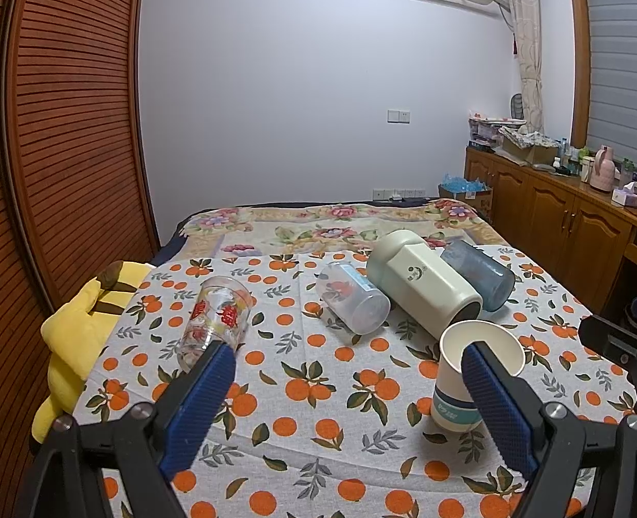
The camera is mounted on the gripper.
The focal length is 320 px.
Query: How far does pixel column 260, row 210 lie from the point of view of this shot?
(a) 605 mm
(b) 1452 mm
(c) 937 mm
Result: b
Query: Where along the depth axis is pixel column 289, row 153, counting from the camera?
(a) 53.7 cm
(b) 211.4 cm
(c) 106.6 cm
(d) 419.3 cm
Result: b
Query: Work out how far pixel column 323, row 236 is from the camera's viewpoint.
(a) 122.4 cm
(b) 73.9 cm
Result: a
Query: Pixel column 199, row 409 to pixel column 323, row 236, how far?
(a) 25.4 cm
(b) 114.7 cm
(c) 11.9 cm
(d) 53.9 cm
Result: b
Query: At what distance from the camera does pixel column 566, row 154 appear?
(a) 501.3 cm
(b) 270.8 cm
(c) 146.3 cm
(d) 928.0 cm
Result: c
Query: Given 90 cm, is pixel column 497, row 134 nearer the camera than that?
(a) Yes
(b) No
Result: b
